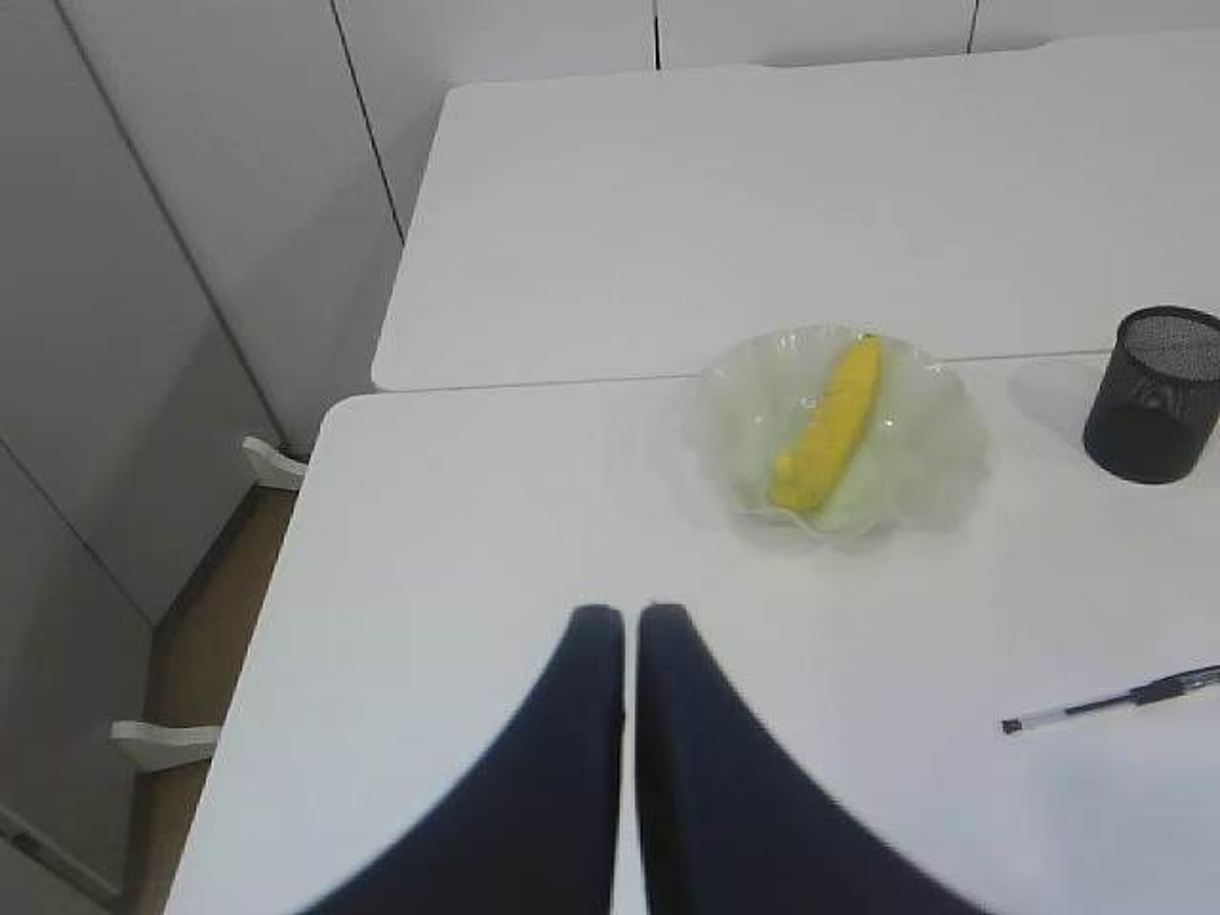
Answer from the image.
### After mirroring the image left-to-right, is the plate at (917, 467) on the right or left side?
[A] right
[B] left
B

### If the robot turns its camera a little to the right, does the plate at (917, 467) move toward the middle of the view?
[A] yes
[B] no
A

